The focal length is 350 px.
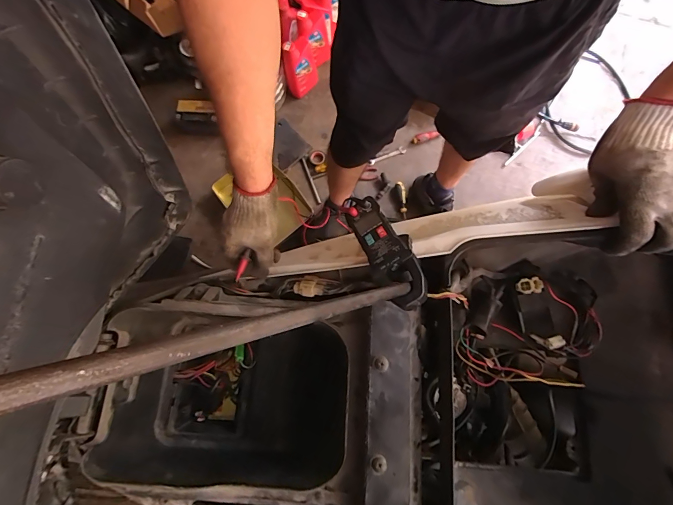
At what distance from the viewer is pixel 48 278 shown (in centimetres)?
19.1

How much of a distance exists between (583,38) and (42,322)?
65.3cm

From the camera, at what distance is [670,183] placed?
0.299 m

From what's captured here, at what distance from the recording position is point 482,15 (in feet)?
1.431

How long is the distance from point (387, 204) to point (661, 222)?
93.3cm

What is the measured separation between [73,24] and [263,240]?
28.5cm

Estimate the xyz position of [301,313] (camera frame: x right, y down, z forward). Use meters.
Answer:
(-0.022, 0.039, 0.233)

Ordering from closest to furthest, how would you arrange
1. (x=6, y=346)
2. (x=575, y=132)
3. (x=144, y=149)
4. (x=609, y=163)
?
1. (x=6, y=346)
2. (x=144, y=149)
3. (x=609, y=163)
4. (x=575, y=132)

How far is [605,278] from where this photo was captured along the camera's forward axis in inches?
18.97

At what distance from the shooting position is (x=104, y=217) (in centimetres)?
23.0

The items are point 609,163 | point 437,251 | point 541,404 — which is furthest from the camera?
point 541,404

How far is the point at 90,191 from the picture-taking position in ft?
0.710

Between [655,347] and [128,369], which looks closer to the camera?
[128,369]

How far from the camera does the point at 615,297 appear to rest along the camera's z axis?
18.80 inches

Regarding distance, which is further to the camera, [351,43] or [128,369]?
[351,43]

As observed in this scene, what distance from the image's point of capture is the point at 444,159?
1002 millimetres

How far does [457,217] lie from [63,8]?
0.415m

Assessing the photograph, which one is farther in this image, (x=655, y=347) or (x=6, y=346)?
(x=655, y=347)

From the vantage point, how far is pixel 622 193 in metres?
0.327

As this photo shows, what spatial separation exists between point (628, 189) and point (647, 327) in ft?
0.823

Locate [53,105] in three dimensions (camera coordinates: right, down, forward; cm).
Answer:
(-15.2, -8.0, 19.1)

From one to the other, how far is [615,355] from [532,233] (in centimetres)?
23.5

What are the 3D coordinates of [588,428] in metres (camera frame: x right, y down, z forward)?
(0.330, 0.228, 0.454)
